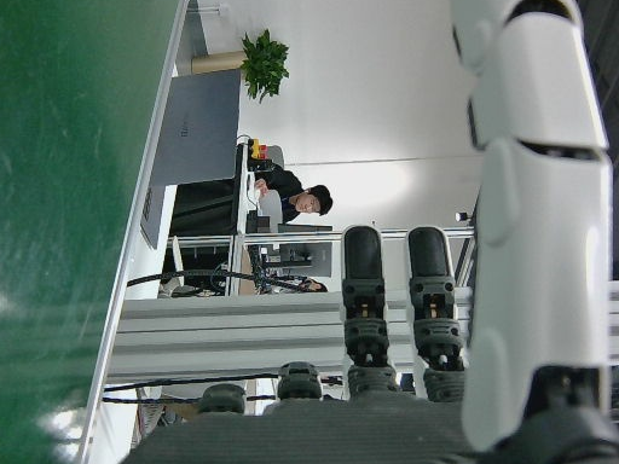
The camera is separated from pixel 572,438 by 0.07 m.
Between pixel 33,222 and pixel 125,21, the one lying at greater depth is pixel 125,21.
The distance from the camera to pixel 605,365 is 0.07 m.
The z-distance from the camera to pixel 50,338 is 0.23 m.
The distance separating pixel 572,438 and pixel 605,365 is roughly 0.01 m.
